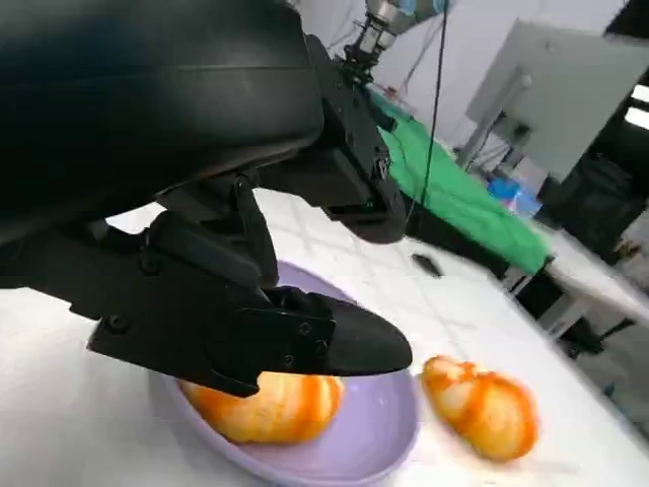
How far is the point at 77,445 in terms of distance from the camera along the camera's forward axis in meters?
0.186

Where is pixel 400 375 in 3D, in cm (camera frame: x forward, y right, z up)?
(32.3, 5.7, -10.6)

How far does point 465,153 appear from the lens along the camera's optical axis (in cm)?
123.7

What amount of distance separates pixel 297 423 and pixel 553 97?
115.6 cm

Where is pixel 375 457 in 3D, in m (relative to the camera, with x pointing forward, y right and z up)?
(0.255, 0.029, -0.137)

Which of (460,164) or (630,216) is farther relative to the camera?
(630,216)

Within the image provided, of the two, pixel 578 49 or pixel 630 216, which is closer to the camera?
pixel 578 49

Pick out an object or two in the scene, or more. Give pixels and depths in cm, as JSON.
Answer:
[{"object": "plate", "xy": [375, 437], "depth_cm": 27.4}]

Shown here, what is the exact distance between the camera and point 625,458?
17.19 inches

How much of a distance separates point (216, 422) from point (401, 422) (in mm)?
140

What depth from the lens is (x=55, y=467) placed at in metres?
0.175

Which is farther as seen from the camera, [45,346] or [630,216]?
[630,216]

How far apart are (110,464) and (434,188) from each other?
60.2cm

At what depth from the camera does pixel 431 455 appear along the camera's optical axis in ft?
0.968

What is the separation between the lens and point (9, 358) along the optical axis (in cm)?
20.3

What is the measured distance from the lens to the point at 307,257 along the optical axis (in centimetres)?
45.1

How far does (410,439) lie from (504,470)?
11.9 cm

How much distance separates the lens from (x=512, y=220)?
0.753m
